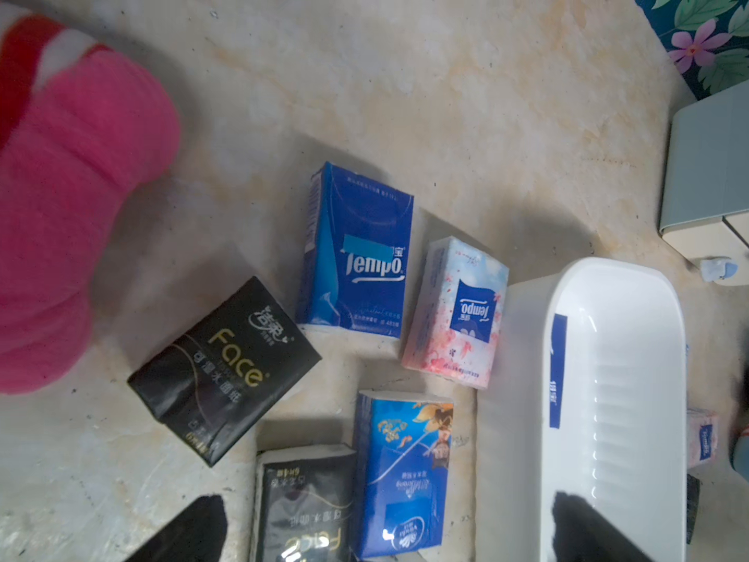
1. Does dragging the black packet @ x=231, y=366 rightward take it away from the middle of the image?
no
2. Which border of the frame, left or right, lies furthest from the black packet @ x=231, y=366?
right
